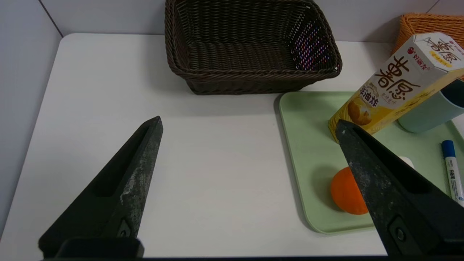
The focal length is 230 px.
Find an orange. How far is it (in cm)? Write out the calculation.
Pixel: (345, 192)
Opposite edges: (336, 173), (355, 214)
Apparent size = √((355 - 336)² + (214 - 173)²) = 45 px
Physical size ≈ 6.4 cm
Depth = focal length × physical size / apparent size = 230 × 6.4 / 45 = 32.7 cm
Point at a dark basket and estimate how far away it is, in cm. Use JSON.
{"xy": [250, 46], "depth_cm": 52.1}
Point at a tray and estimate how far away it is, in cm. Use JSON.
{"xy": [308, 108], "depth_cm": 46.8}
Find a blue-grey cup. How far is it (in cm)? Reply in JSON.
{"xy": [442, 107], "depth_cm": 39.6}
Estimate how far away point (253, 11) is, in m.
0.471
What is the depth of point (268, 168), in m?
0.401
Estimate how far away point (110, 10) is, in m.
0.453
